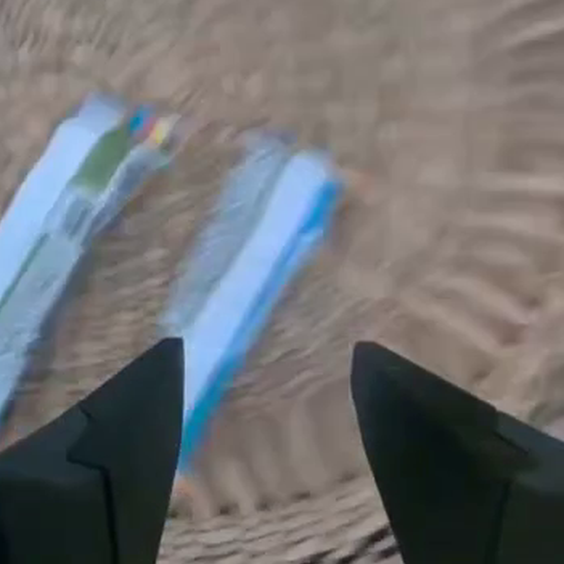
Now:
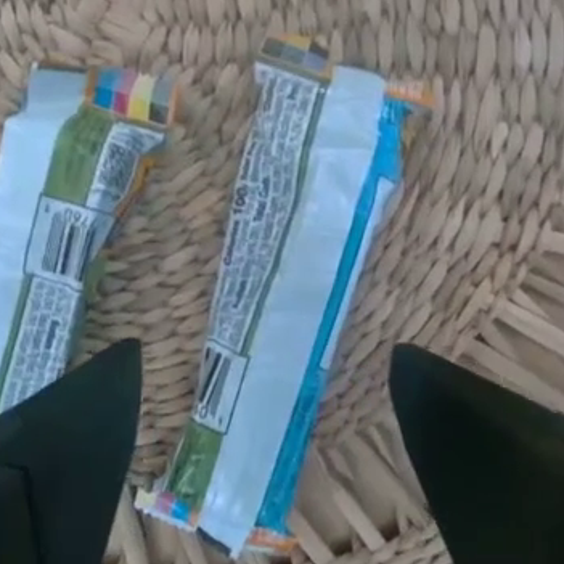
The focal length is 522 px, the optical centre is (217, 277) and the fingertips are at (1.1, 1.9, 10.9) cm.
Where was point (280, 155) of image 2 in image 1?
[242, 197]
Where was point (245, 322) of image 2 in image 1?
[191, 311]
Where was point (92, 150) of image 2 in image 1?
[114, 161]
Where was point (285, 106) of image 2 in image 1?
[257, 166]
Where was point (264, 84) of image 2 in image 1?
[247, 147]
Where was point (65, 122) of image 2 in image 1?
[102, 134]
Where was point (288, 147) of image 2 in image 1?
[250, 192]
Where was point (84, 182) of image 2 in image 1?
[102, 181]
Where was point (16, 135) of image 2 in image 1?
[64, 134]
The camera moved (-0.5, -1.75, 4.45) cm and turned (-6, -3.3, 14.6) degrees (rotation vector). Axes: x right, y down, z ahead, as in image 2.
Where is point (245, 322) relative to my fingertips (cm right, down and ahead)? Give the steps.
In image 1: (191, 311)
Lens distortion: small
Without the rotation = (191, 311) rotated by (6, 3.3, -14.6) degrees = (223, 258)
Disparity in y = 258 − 322 = -64 px
Pixels from centre = 258 − 277 = -19 px
Depth = (focal length × move down − pixels from centre × move ahead) ÷ disparity = (522 × (-1.75) − (-19) × 4.45) ÷ (-64) = (-913.5 − (-84.55)) ÷ (-64) = -828.95 ÷ (-64) = 13.0 cm
Right of the camera = (x − centre x) × depth ÷ focal length = (245 − 217) × 13.0 ÷ 522 = 0.7 cm
Down from the camera = (y − centre y) × depth ÷ focal length = (322 − 277) × 13.0 ÷ 522 = 1.1 cm
Offset = (right, down, depth) − fingertips = (0.7, 1.1, 13.0) − (1.1, 1.9, 10.9) = (-0.4, -0.8, 2.1) cm
Between the fingers? no
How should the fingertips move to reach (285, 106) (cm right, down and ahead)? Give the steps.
In image 1: (257, 166)
Lens distortion: small
Without the rotation = (257, 166) rotated by (6, 3.3, -14.6) degrees = (251, 97)
Disparity in x = 251 − 285 = -34 px
Pixels from centre = 251 − 217 = 34 px
Depth = (focal length × move right − pixels from centre × move ahead) ÷ disparity = (522 × (-0.5) − 34 × 4.45) ÷ (-34) = (-261 − 151.3) ÷ (-34) = -412.3 ÷ (-34) = 12.1 cm
Right of the camera = (x − centre x) × depth ÷ focal length = (285 − 217) × 12.1 ÷ 522 = 1.6 cm
Down from the camera = (y − centre y) × depth ÷ focal length = (106 − 277) × 12.1 ÷ 522 = -4.0 cm
Offset = (right, down, depth) − fingertips = (1.6, -4.0, 12.1) − (1.1, 1.9, 10.9) = (0.5, -5.9, 1.2) cm
Between the fingers? no
